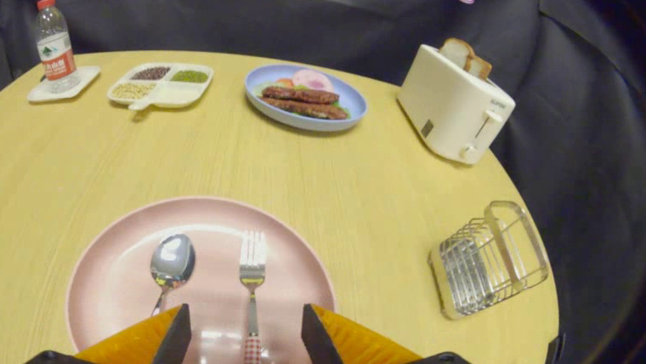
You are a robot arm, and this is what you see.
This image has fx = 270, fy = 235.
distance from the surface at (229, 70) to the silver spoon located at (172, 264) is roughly 45.5 centimeters
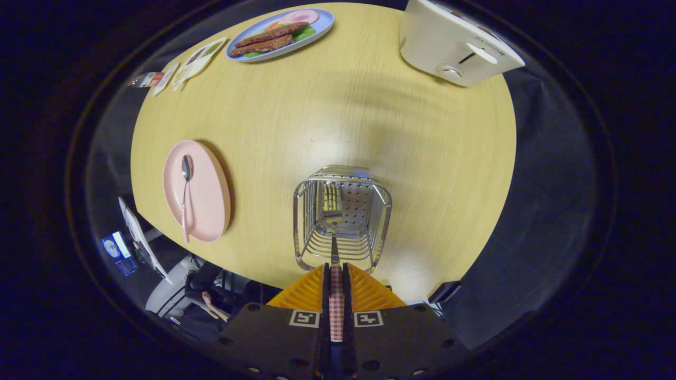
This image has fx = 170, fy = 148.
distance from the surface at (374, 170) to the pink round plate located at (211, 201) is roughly 29.5 centimeters
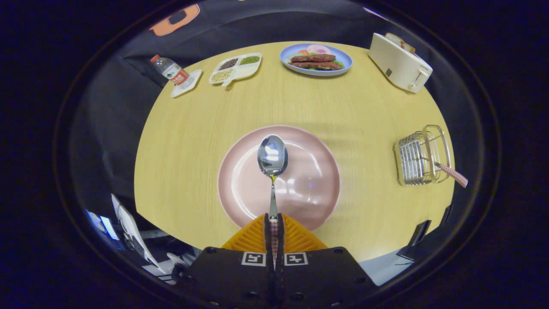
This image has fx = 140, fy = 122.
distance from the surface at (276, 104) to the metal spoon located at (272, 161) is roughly 17.5 centimeters
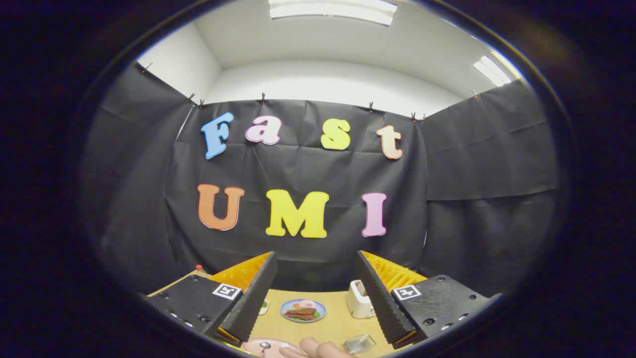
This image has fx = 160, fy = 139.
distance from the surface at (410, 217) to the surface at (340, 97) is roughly 111.9 centimeters
